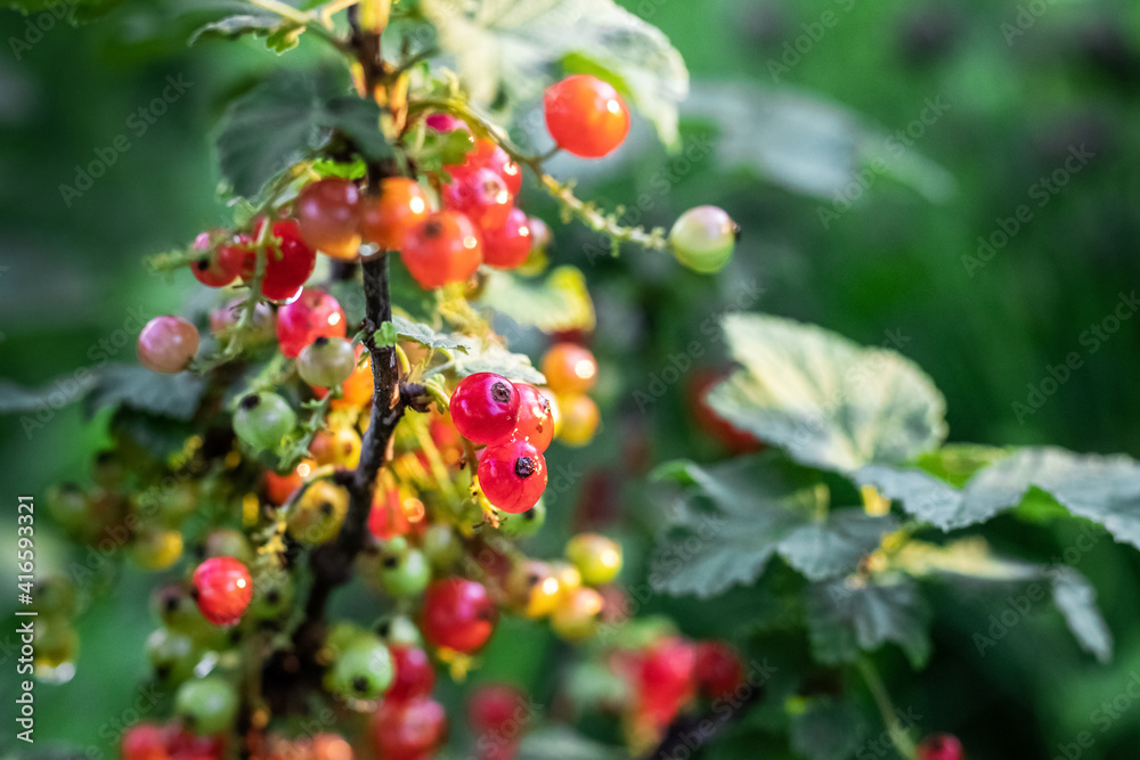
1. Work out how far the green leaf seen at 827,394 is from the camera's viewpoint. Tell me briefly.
Depth: 21.4 centimetres.
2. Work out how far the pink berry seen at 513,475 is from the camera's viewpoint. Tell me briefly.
Depth: 14.1 centimetres.
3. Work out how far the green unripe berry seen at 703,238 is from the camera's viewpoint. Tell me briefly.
Depth: 15.9 centimetres.
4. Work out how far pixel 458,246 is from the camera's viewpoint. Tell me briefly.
Depth: 14.5 centimetres.
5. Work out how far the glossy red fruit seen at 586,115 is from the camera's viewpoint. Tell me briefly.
Depth: 15.7 centimetres.
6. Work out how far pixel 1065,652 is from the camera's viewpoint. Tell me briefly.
Depth: 28.1 centimetres.
